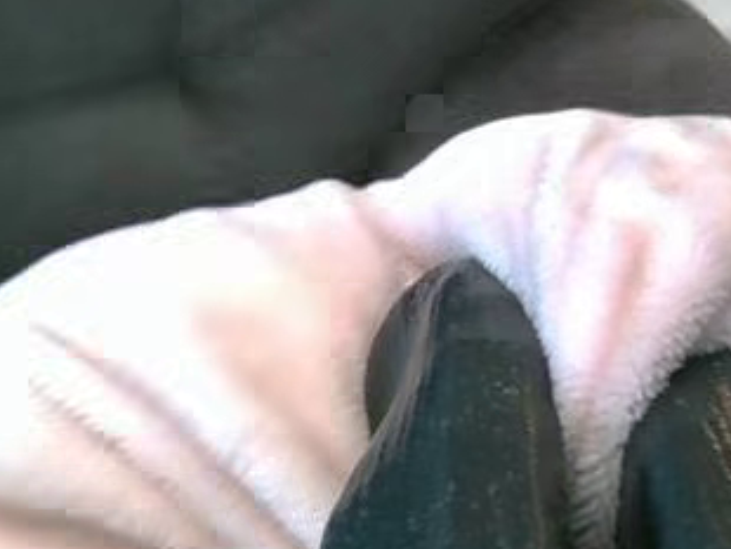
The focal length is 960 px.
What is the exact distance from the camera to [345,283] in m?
0.103

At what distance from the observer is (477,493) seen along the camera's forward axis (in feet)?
0.198

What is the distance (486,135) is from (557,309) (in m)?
0.032

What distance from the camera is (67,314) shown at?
0.106 meters

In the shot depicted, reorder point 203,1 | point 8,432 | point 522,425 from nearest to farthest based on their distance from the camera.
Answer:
point 522,425
point 8,432
point 203,1

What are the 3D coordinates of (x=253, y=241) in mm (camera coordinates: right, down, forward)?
(-13, -4, 112)

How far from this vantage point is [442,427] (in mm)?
64

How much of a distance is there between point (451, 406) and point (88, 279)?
59 millimetres

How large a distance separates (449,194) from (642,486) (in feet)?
0.133

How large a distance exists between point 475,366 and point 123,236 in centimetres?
6.6

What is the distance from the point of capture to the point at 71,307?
4.20 inches

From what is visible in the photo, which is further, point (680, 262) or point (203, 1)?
point (203, 1)

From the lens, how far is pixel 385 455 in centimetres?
6.6

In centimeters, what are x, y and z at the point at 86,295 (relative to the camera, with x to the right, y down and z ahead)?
(-3.0, 0.2, 10.7)

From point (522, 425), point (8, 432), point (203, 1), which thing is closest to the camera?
point (522, 425)

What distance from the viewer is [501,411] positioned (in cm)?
6.5

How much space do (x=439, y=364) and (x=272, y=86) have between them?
22.68 inches

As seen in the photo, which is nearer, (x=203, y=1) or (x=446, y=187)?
(x=446, y=187)

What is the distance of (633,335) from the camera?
0.070m

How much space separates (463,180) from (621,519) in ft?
0.130

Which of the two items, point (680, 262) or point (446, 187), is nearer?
point (680, 262)

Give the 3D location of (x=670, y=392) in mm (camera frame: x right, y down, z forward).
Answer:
(22, 9, 68)

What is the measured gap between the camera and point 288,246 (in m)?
0.109
